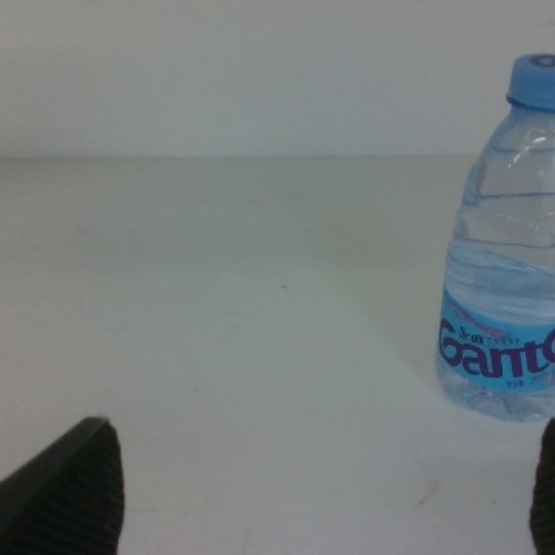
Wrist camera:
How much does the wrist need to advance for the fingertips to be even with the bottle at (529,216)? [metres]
Around 0.177 metres to go.

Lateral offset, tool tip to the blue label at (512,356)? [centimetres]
Something like 9.0 centimetres right.

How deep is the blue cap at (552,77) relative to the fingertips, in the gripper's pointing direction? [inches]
About 6.6 inches.

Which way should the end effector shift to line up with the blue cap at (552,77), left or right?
Easy: right.

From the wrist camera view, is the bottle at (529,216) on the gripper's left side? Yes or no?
no

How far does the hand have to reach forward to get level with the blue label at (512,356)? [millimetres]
Around 181 millimetres to go.

